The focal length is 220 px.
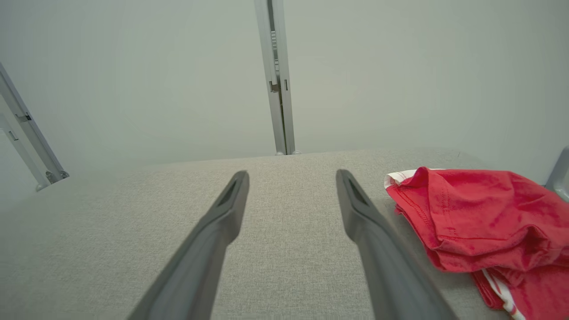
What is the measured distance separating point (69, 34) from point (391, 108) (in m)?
1.10

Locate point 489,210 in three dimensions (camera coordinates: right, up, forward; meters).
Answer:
(0.205, -0.051, 0.211)

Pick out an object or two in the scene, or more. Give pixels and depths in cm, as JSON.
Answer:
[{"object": "garment", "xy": [481, 218], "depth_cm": 20.8}]

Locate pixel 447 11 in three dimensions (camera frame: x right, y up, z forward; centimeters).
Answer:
(45.0, 40.6, 58.1)

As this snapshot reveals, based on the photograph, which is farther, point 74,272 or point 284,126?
point 284,126

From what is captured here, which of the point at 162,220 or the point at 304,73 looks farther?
the point at 304,73

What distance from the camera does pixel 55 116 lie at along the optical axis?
32.72 inches

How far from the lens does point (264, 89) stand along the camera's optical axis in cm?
74.1

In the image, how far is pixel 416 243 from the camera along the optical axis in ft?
0.85

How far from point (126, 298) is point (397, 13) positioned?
0.84m

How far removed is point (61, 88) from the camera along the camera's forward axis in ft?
2.56

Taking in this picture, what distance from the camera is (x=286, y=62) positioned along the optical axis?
69.4cm

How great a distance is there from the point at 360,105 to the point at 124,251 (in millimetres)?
712

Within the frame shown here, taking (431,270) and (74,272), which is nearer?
(431,270)

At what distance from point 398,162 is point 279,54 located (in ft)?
1.58

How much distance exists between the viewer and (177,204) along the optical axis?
0.38m

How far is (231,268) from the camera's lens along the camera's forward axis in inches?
10.19

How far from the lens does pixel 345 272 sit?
241mm
